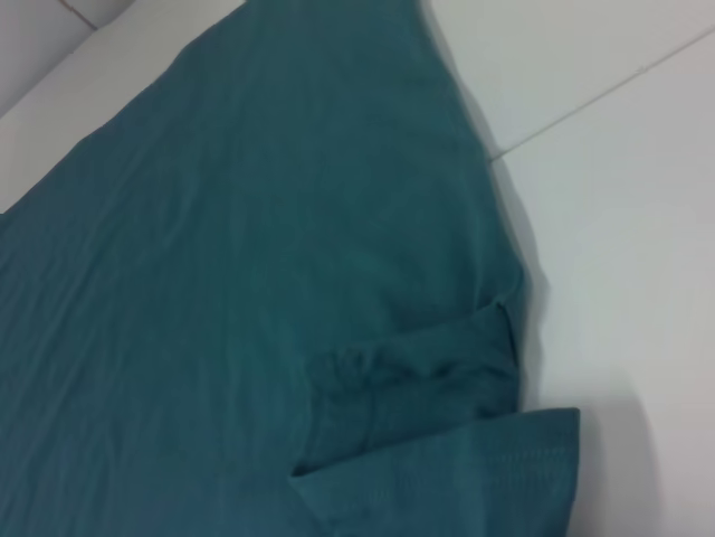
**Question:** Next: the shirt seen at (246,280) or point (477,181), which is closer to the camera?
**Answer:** The nearer one is point (477,181).

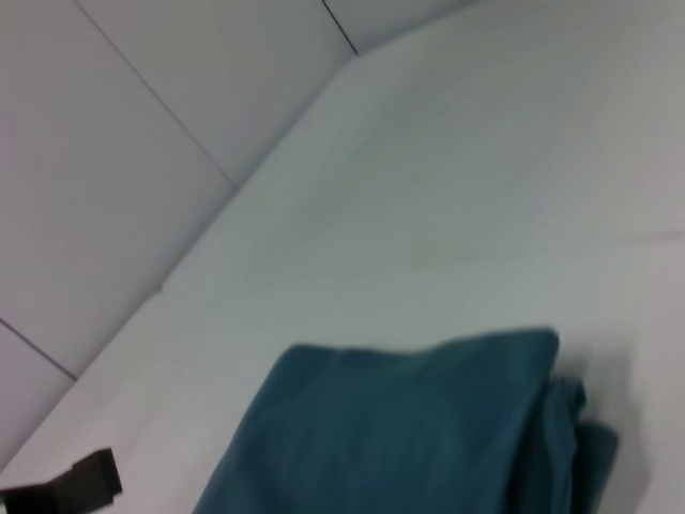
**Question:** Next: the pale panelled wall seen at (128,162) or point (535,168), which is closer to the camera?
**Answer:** The nearer one is point (535,168).

